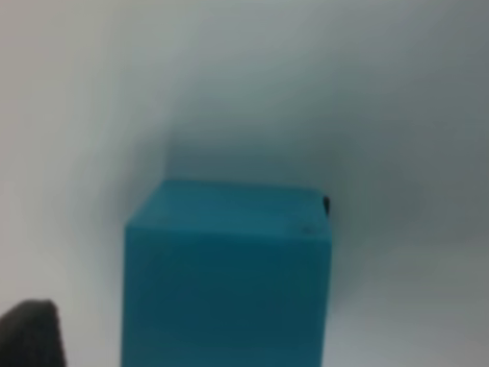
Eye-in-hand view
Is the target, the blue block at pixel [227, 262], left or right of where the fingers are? With respect to the fingers, the blue block at pixel [227, 262] is located on the left.
